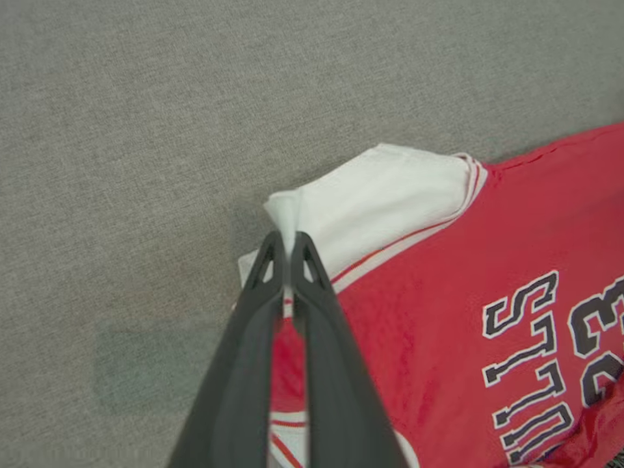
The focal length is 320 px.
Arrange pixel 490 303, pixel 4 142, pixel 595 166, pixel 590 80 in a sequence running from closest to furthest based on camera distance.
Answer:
pixel 4 142, pixel 490 303, pixel 595 166, pixel 590 80

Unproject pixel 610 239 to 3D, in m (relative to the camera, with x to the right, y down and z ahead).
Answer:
(0.232, 0.004, 0.262)

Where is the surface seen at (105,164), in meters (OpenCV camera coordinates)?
(-0.114, -0.039, 0.163)

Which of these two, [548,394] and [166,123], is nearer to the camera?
[166,123]

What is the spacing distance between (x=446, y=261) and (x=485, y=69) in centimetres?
15.2

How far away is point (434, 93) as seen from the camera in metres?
0.23

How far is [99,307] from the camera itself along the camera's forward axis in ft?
0.51

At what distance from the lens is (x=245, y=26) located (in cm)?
19.8

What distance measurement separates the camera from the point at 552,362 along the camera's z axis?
239mm

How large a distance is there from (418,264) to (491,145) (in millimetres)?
108

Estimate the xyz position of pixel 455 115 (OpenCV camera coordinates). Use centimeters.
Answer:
(10.2, -8.4, 23.2)

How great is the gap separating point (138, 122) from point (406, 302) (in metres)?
0.19

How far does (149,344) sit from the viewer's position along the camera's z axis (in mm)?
161

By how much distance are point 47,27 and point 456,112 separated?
0.896 ft

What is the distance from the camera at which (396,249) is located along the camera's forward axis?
19.8 cm

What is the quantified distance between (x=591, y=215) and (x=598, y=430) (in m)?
0.16

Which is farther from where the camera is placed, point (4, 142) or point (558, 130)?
point (558, 130)

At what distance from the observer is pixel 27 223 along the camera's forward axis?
14.9 centimetres

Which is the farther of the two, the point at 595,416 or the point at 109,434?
the point at 595,416

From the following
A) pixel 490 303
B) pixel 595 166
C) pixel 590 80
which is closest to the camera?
pixel 490 303

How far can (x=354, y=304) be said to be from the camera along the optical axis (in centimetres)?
19.1

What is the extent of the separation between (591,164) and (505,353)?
0.16 m

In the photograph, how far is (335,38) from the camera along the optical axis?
0.21 m
